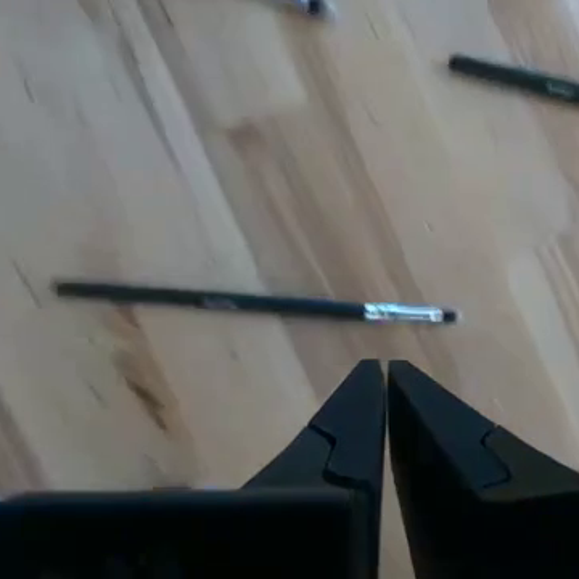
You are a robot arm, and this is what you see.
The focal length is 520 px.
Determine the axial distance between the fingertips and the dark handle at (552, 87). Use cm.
13.7 cm

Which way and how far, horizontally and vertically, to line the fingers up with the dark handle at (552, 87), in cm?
Right 7.7 cm, up 5.9 cm

